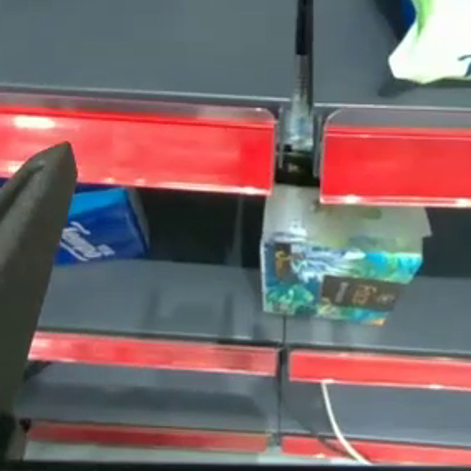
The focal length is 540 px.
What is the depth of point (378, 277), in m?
0.503
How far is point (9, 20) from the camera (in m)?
0.287
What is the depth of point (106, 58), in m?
0.272
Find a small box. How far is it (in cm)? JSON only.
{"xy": [342, 249], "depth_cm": 46.3}
